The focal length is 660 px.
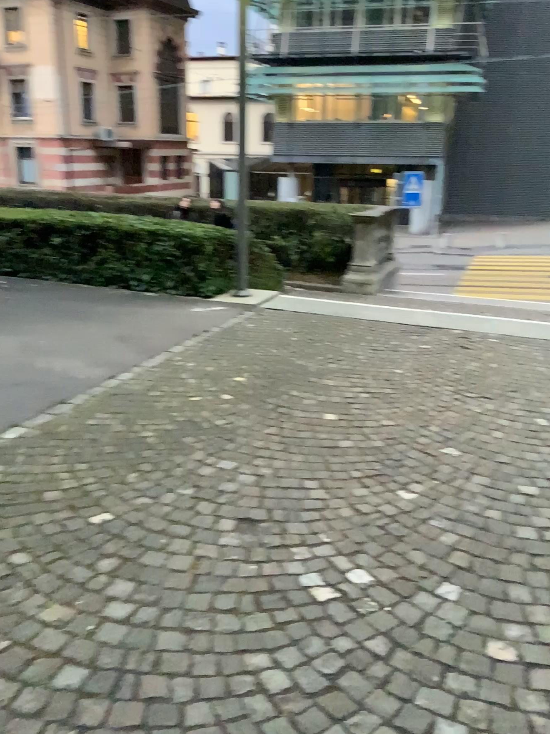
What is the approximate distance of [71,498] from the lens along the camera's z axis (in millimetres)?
3004

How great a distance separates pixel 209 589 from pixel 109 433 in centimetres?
154

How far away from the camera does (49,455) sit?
3435mm

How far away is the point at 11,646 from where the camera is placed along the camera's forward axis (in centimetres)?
210

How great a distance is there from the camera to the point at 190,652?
2.11 m

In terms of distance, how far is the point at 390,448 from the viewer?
12.1ft

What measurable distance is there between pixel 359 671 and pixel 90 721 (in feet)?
2.62

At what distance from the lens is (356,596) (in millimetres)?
2417

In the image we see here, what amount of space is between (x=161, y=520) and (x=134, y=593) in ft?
1.65

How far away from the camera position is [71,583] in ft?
7.91

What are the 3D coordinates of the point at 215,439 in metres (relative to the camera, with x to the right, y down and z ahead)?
(-0.33, 0.41, 3.71)

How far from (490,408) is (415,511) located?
1541mm

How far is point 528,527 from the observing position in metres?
2.94

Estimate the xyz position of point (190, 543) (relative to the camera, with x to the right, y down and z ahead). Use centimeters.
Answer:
(-34, 71, 271)

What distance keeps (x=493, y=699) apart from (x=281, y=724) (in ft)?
2.10

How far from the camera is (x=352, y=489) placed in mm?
3208

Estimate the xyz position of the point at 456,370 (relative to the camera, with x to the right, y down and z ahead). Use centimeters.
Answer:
(136, 3, 501)

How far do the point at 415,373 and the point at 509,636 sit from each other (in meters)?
2.83

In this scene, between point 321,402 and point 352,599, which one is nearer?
point 352,599
